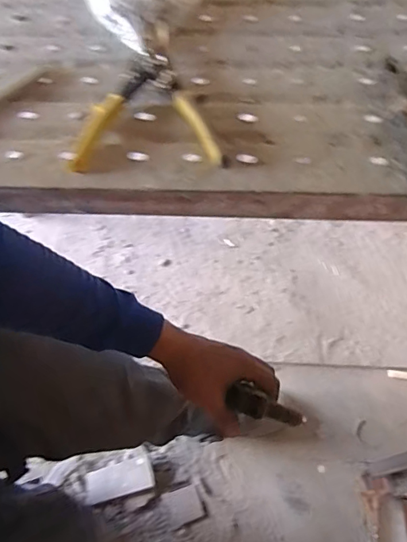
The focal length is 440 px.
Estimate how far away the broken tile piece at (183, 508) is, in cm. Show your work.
Edge pixels: (165, 513), (202, 498)
True size ≈ 10.0 cm
Apparent size = √((202 − 165)² + (513 − 498)²) = 40 px
Distance from the camera = focal length × true size ÷ apparent size = 440 × 10.0 ÷ 40 = 110.0 cm
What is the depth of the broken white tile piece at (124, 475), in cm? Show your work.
Edge pixels: (83, 479), (155, 479)
True size ≈ 18.2 cm
Apparent size = 155 − 83 = 72 px
Distance from the camera = focal length × true size ÷ apparent size = 440 × 18.2 ÷ 72 = 111.2 cm
